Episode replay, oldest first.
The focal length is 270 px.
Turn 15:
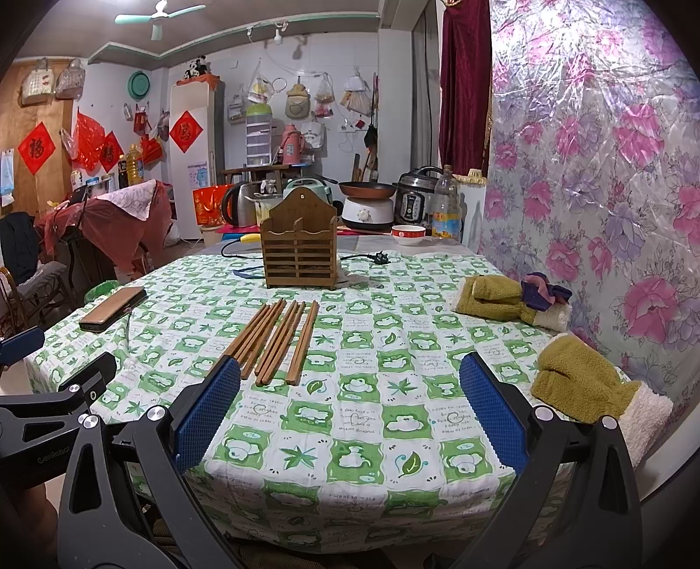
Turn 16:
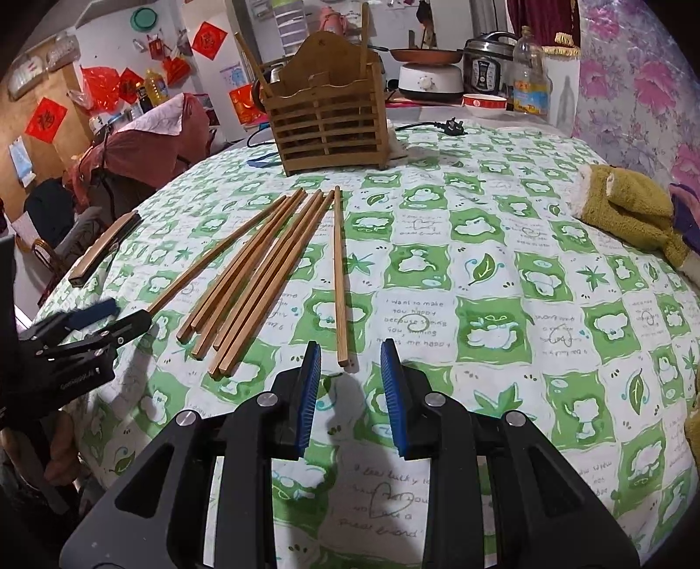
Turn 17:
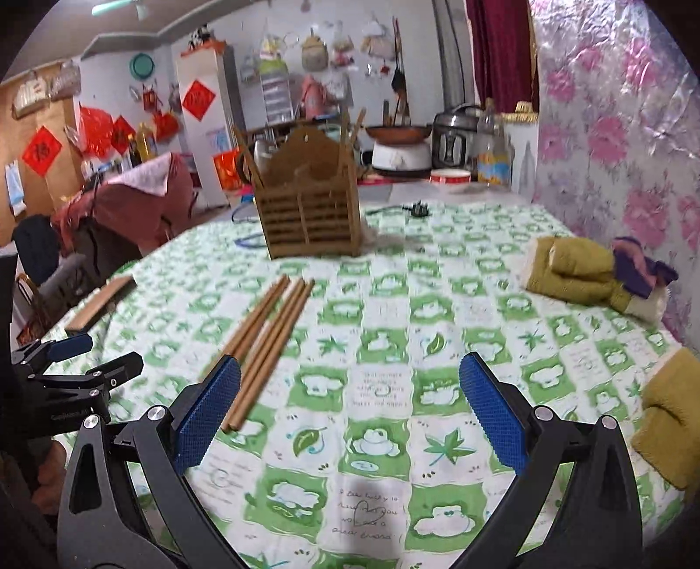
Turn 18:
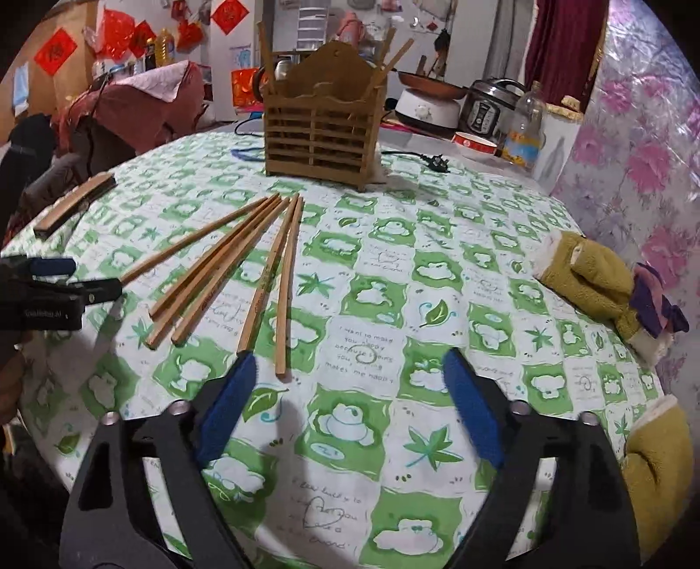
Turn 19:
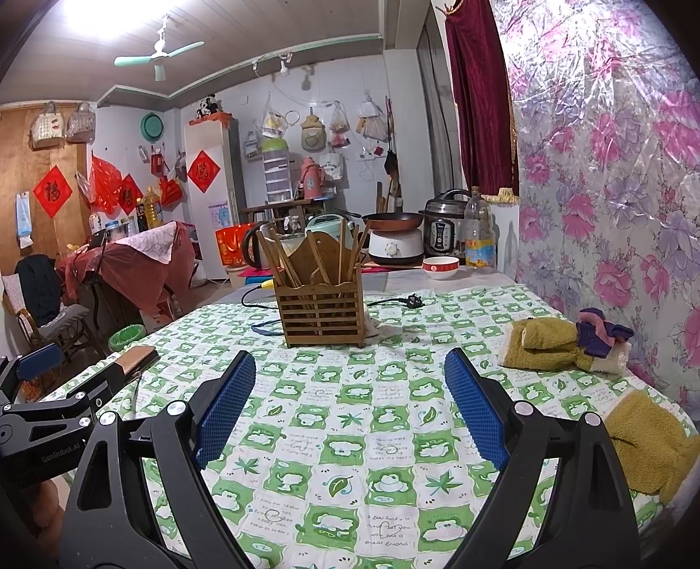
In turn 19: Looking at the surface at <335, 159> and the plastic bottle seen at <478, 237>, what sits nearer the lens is the plastic bottle seen at <478, 237>.
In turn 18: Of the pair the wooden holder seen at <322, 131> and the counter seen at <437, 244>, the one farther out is the wooden holder.
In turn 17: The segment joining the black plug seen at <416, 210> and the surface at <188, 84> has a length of 272 centimetres.
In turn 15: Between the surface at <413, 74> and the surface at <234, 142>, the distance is 192 centimetres.
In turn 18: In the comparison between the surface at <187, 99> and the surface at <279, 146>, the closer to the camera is the surface at <279, 146>.
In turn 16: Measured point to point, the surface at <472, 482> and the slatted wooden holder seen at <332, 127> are 35 centimetres apart.
